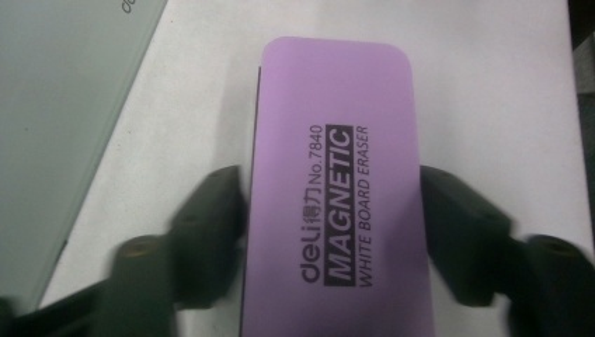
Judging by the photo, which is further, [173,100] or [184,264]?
[173,100]

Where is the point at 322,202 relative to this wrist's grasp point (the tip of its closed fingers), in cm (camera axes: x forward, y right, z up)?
(-3.6, -0.3, -0.1)

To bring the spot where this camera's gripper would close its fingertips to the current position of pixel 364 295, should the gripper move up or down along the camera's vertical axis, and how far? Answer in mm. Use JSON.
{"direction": "down", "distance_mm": 24}

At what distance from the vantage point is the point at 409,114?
0.271 feet

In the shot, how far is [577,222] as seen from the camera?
0.121 metres

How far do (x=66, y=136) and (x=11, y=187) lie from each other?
0.069ft

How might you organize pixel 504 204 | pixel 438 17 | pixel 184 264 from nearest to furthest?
pixel 184 264 < pixel 504 204 < pixel 438 17

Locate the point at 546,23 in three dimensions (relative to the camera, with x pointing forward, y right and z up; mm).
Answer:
(145, 119, 70)

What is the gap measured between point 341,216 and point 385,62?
0.145 ft

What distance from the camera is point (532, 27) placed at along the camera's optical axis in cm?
14.4

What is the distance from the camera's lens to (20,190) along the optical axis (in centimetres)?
9.0

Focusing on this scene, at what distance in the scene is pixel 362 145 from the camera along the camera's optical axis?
0.260 feet

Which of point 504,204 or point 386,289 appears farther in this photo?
point 504,204

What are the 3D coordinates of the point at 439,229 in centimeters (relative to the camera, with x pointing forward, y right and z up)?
(7.9, 3.7, -1.6)

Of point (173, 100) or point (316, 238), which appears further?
point (173, 100)

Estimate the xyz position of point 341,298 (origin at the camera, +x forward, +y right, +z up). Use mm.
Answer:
(75, 11, -32)

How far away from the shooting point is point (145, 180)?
112 millimetres

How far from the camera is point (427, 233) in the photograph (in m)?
0.084

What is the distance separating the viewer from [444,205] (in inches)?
3.04

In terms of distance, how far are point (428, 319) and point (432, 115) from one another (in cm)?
8.2

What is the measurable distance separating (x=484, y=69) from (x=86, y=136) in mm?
164

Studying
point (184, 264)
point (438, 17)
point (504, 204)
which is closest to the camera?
point (184, 264)

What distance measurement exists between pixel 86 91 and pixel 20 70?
19 millimetres

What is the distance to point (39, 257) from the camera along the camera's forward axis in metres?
0.096

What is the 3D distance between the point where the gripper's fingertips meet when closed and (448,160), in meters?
0.053

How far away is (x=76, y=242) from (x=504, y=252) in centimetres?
12.8

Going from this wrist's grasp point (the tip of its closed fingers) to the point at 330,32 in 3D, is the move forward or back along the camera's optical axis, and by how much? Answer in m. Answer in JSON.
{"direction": "forward", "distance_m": 0.021}
